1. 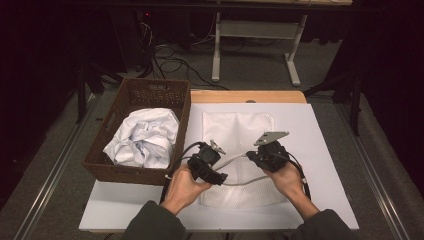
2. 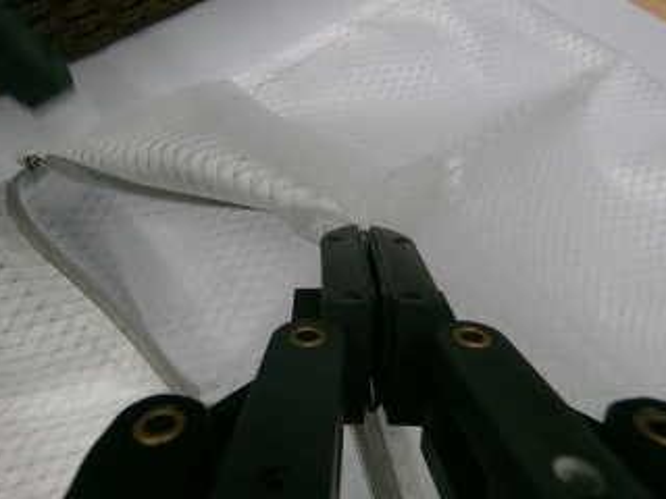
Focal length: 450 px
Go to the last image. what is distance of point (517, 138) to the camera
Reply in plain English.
Along the camera's viewing axis, point (517, 138) is 260mm out.

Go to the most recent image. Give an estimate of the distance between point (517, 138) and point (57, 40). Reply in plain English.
Between point (517, 138) and point (57, 40), the distance is 259mm.

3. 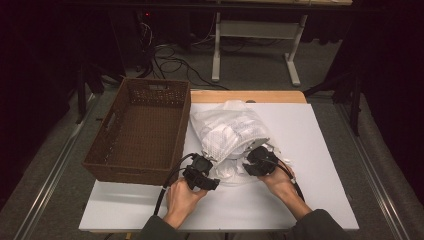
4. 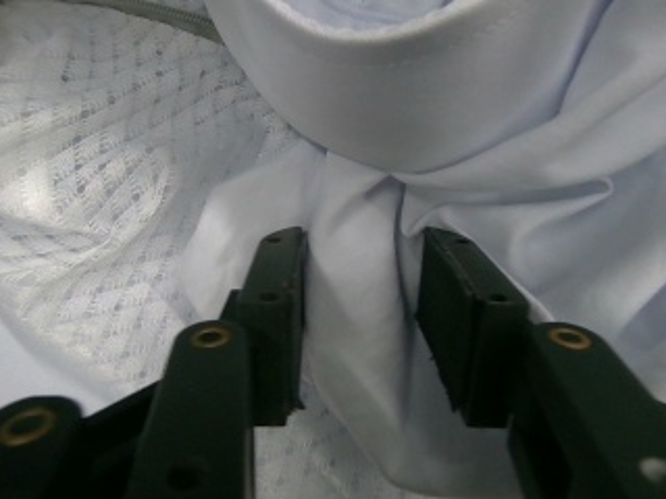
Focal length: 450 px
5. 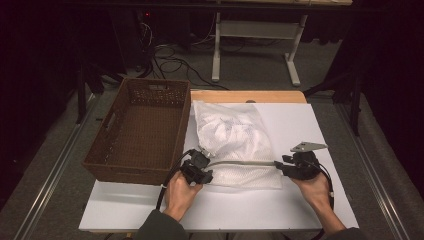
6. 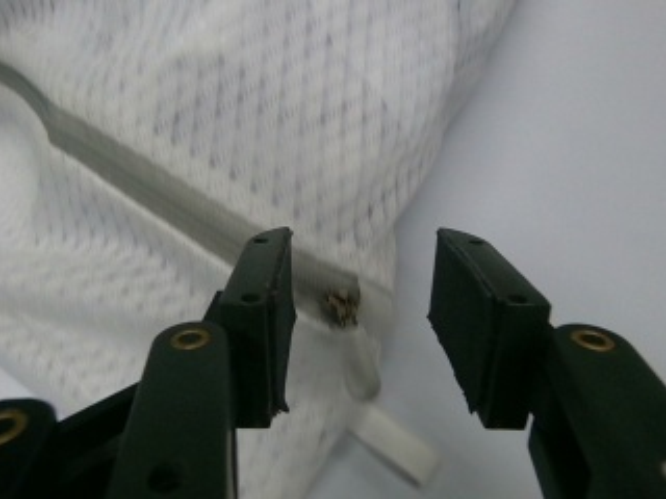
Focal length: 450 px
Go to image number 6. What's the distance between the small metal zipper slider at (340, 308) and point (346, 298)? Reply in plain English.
In the real scene, the small metal zipper slider at (340, 308) and point (346, 298) are separated by 3mm, point to point.

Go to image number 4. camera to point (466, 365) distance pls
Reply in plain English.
Looking through the camera, point (466, 365) is about 79mm away.

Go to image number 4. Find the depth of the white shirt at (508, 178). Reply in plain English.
Seen from the camera, the white shirt at (508, 178) lies at a depth of 100mm.

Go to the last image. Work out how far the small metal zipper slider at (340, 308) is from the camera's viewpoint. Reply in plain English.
As far as I can tell, the small metal zipper slider at (340, 308) is 129mm from the camera.

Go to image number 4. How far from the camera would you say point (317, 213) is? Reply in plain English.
The estimated depth of point (317, 213) from the camera is 103mm.

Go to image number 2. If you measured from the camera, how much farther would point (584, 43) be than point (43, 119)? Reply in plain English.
The depth of point (584, 43) minus the depth of point (43, 119) comes out to 49mm.

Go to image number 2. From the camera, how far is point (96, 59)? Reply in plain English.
The camera is separated from point (96, 59) by 255mm.

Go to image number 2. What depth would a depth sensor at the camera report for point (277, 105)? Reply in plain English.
Point (277, 105) lies at roughly 254mm from the camera.

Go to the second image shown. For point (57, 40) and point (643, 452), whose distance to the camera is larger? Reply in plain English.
Between point (57, 40) and point (643, 452), the one lying at greater depth is point (57, 40).

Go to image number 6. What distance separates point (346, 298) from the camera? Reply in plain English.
Along the camera's viewing axis, point (346, 298) is 129mm out.

